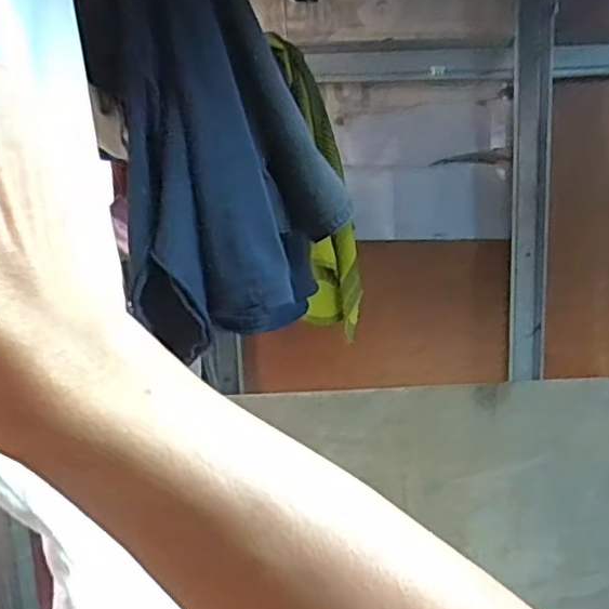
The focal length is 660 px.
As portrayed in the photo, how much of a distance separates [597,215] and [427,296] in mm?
420

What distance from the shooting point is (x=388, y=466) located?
132.6 centimetres

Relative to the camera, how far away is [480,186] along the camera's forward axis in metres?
1.379

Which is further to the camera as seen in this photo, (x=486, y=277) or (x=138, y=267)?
(x=486, y=277)

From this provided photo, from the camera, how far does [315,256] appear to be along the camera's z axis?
1064mm

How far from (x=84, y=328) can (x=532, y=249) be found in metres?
1.312

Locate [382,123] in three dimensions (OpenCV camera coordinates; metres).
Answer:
(0.167, -0.379, 1.393)

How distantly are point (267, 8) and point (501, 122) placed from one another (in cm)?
52.4

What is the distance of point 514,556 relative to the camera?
1329 mm

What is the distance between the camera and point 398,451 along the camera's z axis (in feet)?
4.340

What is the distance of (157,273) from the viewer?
20.06 inches

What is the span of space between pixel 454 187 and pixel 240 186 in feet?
3.156

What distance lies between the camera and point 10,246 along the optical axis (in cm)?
18.5

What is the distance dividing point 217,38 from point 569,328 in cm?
130.3

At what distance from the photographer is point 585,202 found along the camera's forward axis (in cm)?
142.5

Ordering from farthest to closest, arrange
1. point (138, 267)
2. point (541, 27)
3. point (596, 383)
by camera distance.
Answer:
point (596, 383), point (541, 27), point (138, 267)

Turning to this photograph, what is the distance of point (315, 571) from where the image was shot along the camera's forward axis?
7.34 inches

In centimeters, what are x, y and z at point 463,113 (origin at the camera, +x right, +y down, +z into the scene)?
(33.3, -39.8, 136.0)

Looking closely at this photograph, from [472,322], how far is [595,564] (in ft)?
2.104

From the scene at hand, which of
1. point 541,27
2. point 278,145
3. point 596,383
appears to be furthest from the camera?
point 596,383

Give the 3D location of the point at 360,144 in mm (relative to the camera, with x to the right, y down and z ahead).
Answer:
(123, -340, 1410)

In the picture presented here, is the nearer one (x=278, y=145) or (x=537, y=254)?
(x=278, y=145)

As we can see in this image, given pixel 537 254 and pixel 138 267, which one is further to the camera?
pixel 537 254
